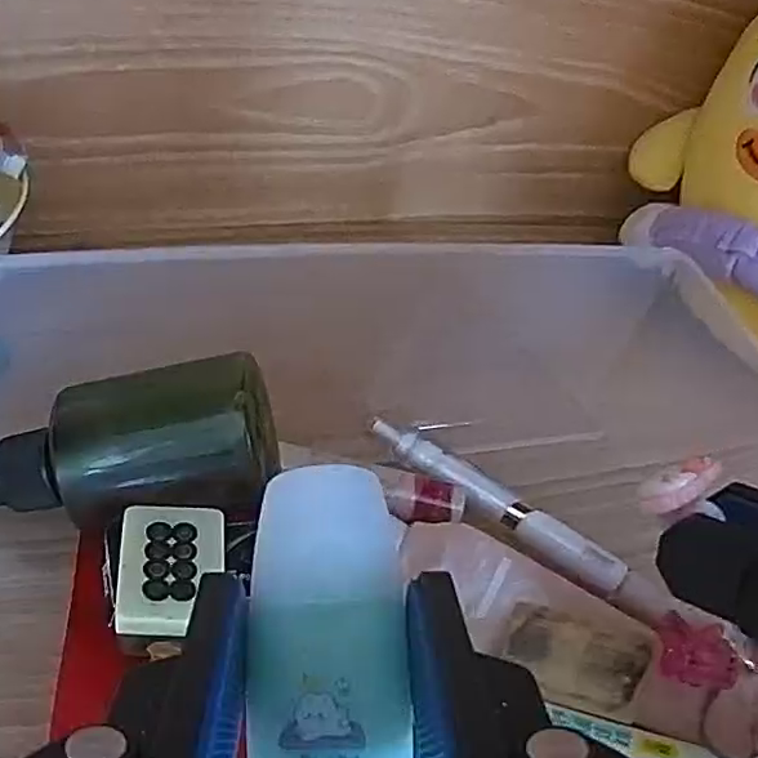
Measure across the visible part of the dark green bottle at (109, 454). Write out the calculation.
True size ~ 3.4 cm
Opposite edges: (95, 380), (120, 510)
Size in pixels = sqrt((120 - 95)**2 + (510 - 380)**2) = 132 px
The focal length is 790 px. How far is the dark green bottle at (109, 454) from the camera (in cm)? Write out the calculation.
Distance = focal length * true size / size in pixels = 790 * 3.4 / 132 = 20.3 cm
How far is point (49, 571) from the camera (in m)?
0.207
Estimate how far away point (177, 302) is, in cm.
20.6
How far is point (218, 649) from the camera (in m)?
0.100
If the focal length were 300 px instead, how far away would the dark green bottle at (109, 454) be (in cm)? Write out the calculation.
Distance = focal length * true size / size in pixels = 300 * 3.4 / 132 = 7.7 cm
